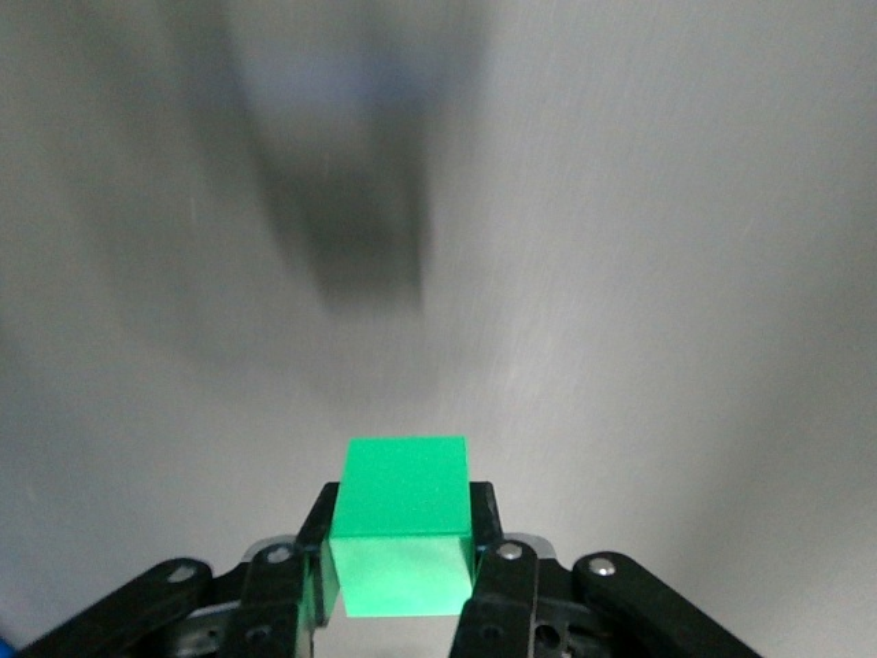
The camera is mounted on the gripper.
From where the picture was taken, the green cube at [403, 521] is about 13.0 cm away.
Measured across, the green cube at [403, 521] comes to 3.4 cm.
